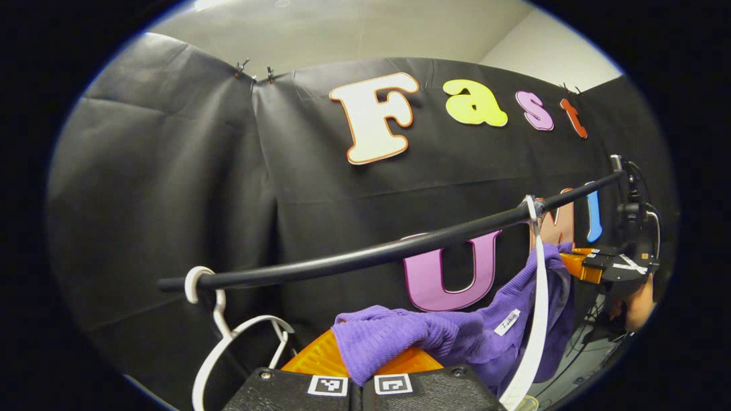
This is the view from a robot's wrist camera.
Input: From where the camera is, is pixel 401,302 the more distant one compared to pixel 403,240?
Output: Yes
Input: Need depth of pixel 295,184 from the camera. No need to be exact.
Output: 53cm from the camera.
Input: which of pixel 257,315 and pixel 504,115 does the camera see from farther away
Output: Pixel 504,115 lies farther out.
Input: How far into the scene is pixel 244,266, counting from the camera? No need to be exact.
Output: It's 37cm away.
